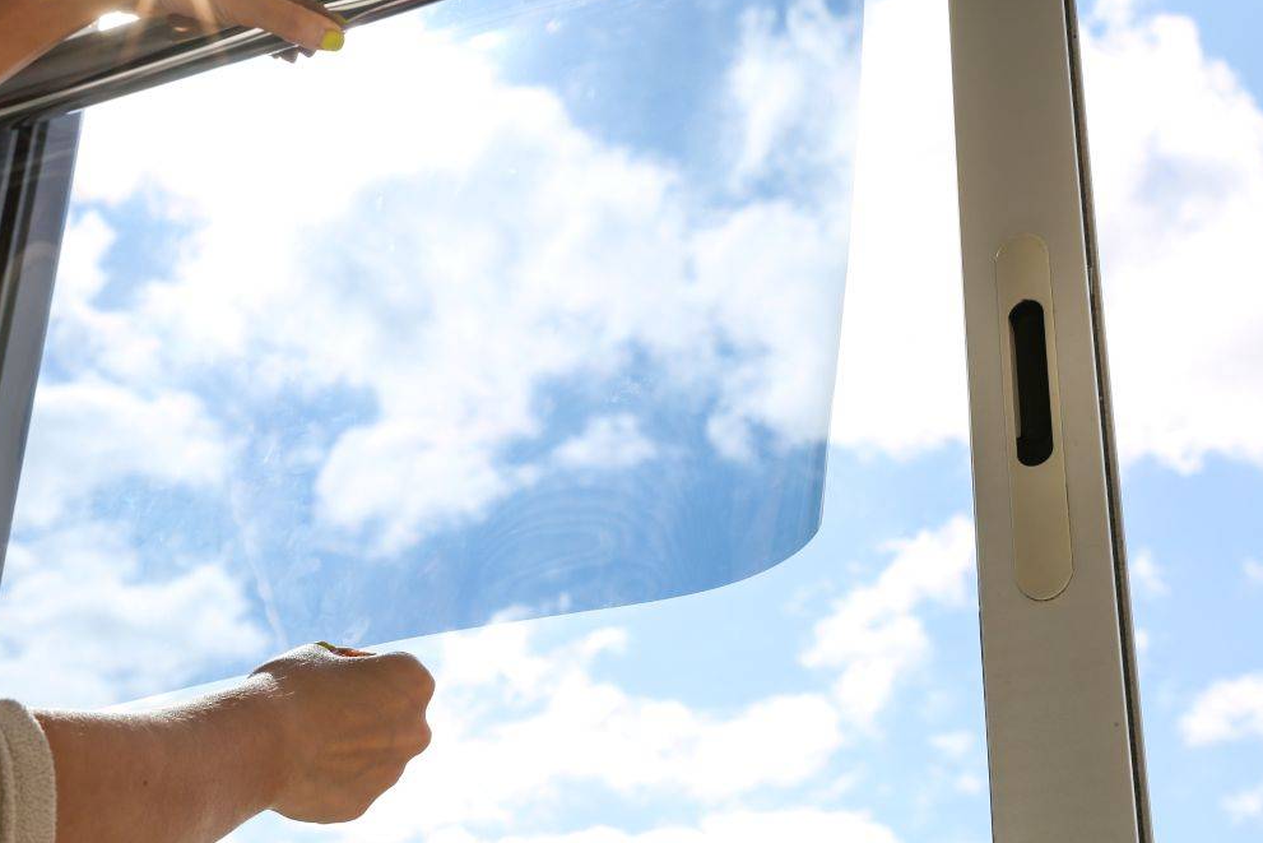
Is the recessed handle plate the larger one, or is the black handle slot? It'd be the recessed handle plate.
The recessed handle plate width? 24mm or so.
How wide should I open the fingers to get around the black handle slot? 17mm
